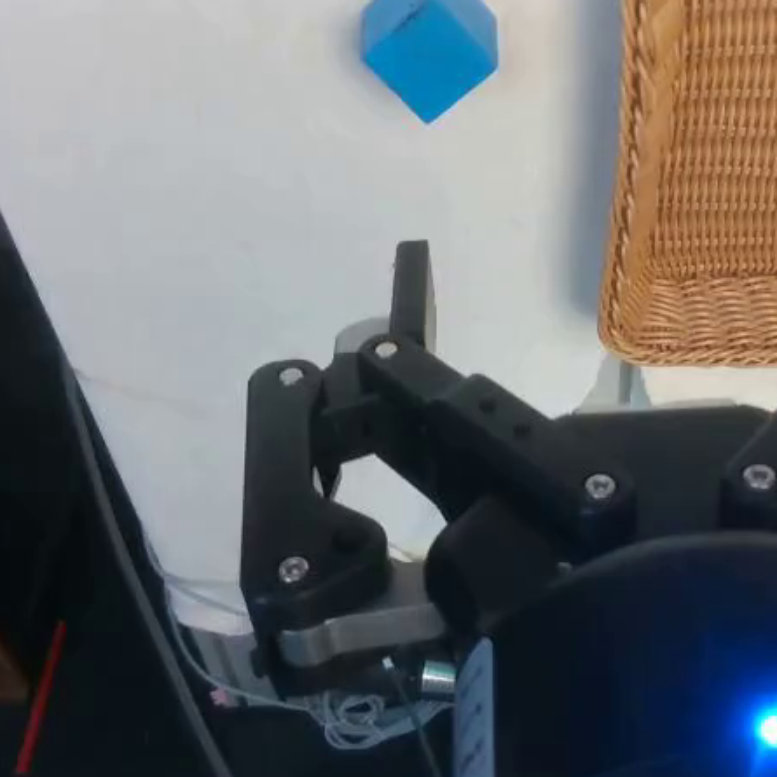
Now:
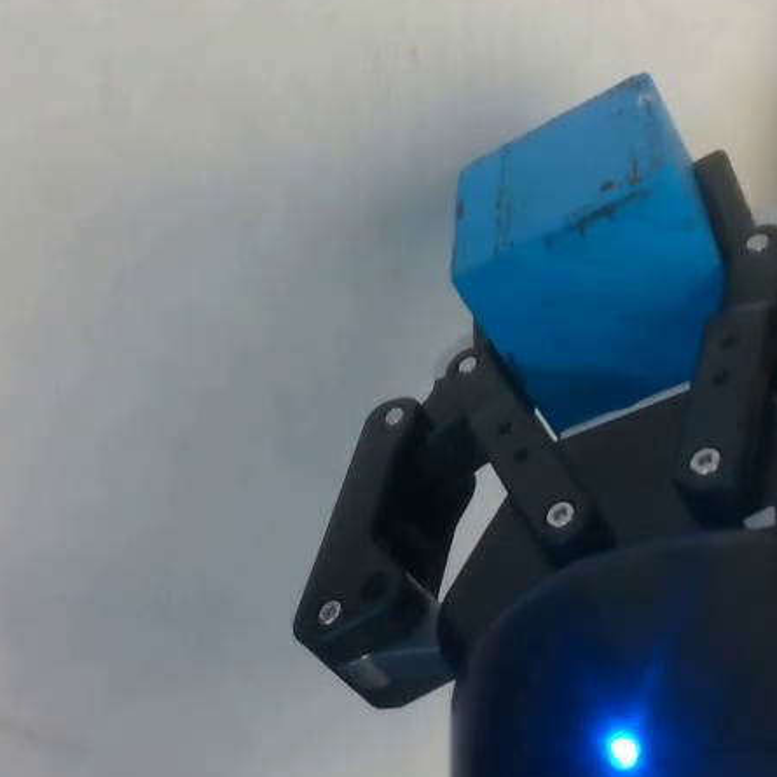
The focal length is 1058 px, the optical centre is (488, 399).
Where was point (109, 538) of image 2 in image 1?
[205, 277]
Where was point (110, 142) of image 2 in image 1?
[189, 30]
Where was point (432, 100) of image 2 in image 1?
out of view
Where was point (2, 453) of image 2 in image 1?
[137, 225]
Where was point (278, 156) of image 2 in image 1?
[285, 30]
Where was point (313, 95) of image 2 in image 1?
out of view
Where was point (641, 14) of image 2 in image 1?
out of view
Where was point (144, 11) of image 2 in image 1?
out of view
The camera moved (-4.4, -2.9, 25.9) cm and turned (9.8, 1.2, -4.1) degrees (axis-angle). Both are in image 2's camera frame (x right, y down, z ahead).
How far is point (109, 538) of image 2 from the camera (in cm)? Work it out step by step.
Same point in image 1: (205, 277)
Lens distortion: small
Corrected for the turn = (205, 277) rotated by (-9.8, -1.2, 4.1) degrees = (186, 438)
Disparity in y = 438 - 538 = -100 px
Pixels from centre = 438 - 399 = 39 px
Depth = (focal length * move down - pixels from centre * move ahead) / disparity = (1058 * (-2.9) - 39 * 25.9) / (-100) = (-3068.2 - 1010.1) / (-100) = -4078.3 / (-100) = 40.8 cm
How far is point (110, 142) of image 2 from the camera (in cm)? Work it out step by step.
Same point in image 1: (189, 30)
Lens distortion: small
Corrected for the turn = (189, 30) rotated by (-9.8, -1.2, 4.1) degrees = (199, 202)
Disparity in x = 199 - 110 = 89 px
Pixels from centre = 199 - 488 = -289 px
Depth = (focal length * move right - pixels from centre * move ahead) / disparity = (1058 * (-4.4) - (-289) * 25.9) / 89 = (-4655.2 - (-7485.1)) / 89 = 2829.9 / 89 = 31.8 cm
